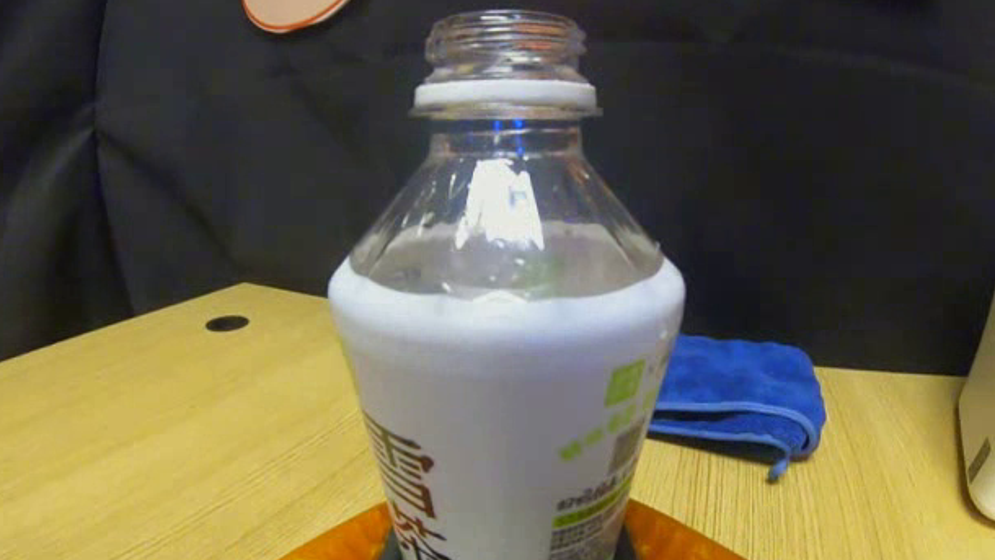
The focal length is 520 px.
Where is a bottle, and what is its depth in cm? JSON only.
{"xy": [509, 291], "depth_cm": 7.3}
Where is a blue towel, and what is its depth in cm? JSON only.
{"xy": [741, 397], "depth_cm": 33.2}
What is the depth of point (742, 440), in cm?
30.5
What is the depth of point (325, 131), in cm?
55.0
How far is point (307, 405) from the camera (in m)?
0.389
